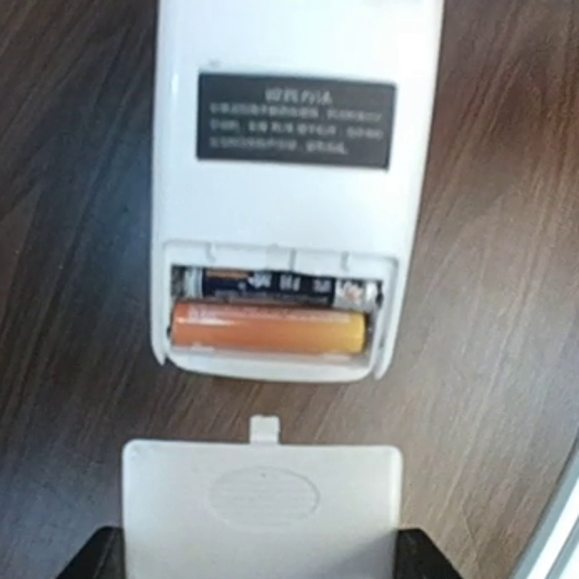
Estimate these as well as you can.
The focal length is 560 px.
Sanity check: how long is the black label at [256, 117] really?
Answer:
about 35 millimetres
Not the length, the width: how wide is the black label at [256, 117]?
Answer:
about 15 millimetres
